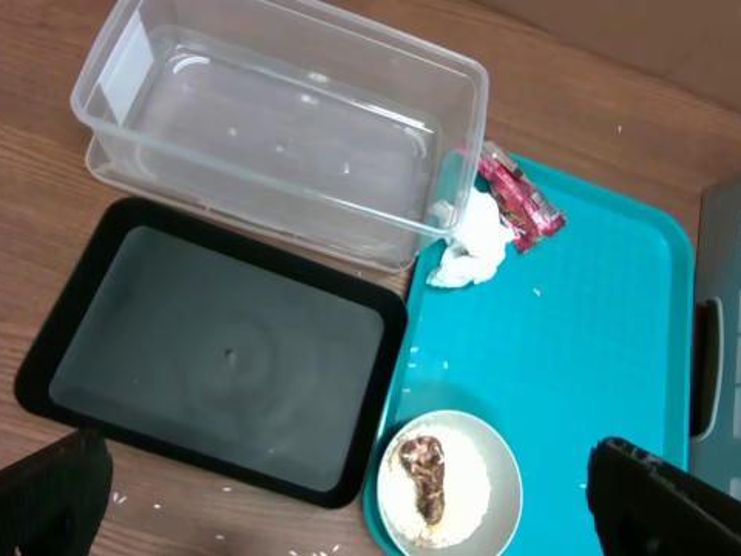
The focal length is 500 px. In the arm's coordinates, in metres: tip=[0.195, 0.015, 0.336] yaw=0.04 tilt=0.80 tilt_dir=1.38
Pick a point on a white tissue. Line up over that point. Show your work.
White tissue: at (471, 260)
Going straight down, the gripper lands at: (255, 448)
Error right in the image ~ 0.190 m
Error up in the image ~ 0.171 m
Image right, in the arm's axes = (cos(yaw), sin(yaw)) = (cos(0.04), sin(0.04)) = (0.999, 0.040)
Image up, in the arm's axes = (-sin(yaw), cos(yaw)) = (-0.040, 0.999)
Move = error right * image right + error up * image up = 0.190 * (0.999, 0.040) + 0.171 * (-0.040, 0.999) = (0.183, 0.178) m
New position = tip + move = (0.195, 0.015) + (0.183, 0.178) = (0.378, 0.193) m
Length of the move = sqrt(0.183**2 + 0.178**2) = 0.255 m
Lined up to begin with (within 0.02 m)? 0.255 >= 0.02, so no
